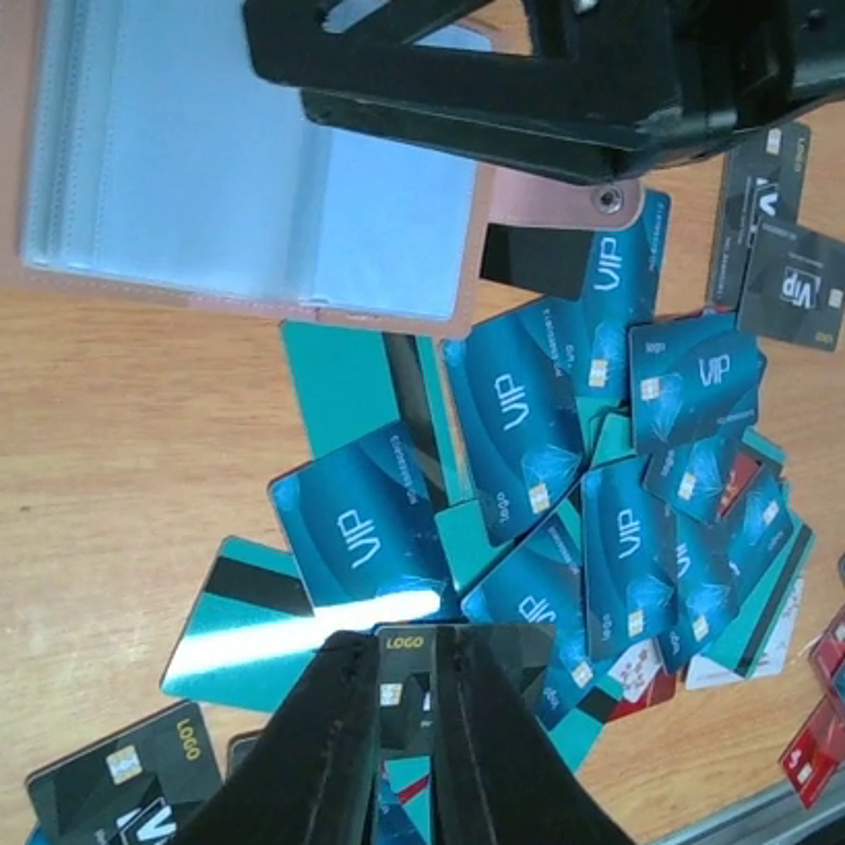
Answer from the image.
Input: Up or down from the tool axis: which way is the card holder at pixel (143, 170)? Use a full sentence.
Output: In the gripper frame, pointing straight at the card holder at pixel (143, 170) requires the gripper to move up.
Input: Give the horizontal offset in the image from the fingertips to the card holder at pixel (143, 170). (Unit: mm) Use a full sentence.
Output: The left/right displacement of the card holder at pixel (143, 170) relative to the tool tip is 72 mm left.
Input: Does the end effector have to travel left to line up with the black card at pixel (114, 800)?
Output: yes
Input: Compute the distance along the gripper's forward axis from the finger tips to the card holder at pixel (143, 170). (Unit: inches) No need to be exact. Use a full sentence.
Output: The forward distance from the fingertips along the gripper's pointing direction to the card holder at pixel (143, 170) is 6 in.
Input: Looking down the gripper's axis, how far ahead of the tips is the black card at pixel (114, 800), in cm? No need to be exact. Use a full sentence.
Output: The gripper's remaining advance to be level with the black card at pixel (114, 800) is 10 cm.
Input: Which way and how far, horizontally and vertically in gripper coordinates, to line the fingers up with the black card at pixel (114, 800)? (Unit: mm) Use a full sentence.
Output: In the gripper frame, pointing the fingers straight at the black card at pixel (114, 800) calls for a shift of 92 mm left and 155 mm down.
